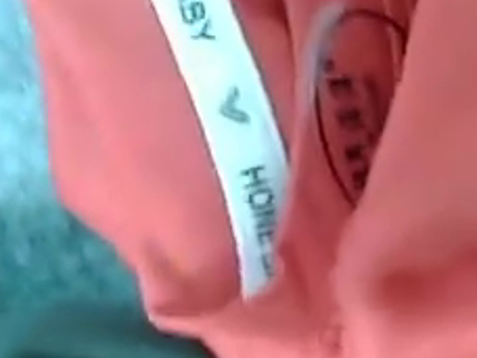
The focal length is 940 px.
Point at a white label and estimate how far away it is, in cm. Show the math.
Location: (193, 51)
Edge pixels: (181, 72), (250, 48)
Span in pixels = sqrt((250 - 181)**2 + (72 - 48)**2) = 73 px
True span ~ 1.0 cm
Depth = focal length * true span / span in pixels = 940 * 1.0 / 73 = 12.9 cm
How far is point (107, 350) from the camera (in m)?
0.149
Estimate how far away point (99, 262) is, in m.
0.169
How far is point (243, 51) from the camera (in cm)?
13.3
